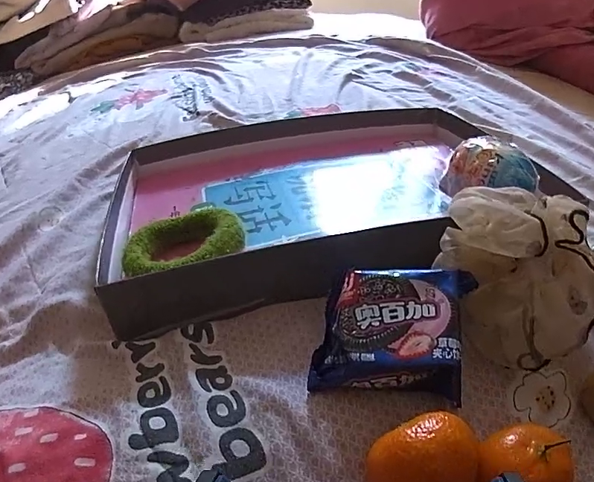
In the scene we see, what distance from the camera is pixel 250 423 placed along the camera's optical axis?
0.565 ft

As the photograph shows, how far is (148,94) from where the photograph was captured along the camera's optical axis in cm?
64.9

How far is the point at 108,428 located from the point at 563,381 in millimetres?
206

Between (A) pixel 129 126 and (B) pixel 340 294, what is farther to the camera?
(A) pixel 129 126

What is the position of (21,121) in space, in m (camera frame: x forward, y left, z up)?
(0.659, 0.461, 0.228)

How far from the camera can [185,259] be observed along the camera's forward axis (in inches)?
9.41

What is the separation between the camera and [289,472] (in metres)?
0.155

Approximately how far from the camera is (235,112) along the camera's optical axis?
0.533m

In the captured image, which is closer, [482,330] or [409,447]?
[409,447]

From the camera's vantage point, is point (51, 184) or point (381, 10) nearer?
point (51, 184)

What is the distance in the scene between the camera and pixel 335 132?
0.437 metres

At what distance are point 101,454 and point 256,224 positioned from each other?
0.604ft

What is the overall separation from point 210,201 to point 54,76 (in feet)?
3.591

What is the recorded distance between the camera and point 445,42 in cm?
91.0

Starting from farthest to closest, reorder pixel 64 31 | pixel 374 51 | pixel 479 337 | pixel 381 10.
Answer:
pixel 381 10
pixel 64 31
pixel 374 51
pixel 479 337

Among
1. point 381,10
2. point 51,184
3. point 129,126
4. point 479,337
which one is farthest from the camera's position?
point 381,10

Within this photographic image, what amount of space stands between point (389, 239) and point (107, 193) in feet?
0.877

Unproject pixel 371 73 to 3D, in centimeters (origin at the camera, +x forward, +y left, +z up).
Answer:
(68.9, -10.7, 27.0)

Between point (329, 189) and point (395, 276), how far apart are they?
6.31 inches

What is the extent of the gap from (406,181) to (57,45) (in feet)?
4.022

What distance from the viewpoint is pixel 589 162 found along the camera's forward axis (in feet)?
1.369

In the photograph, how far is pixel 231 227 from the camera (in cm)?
26.1

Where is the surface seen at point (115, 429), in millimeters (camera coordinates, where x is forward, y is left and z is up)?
(172, 80, -74)
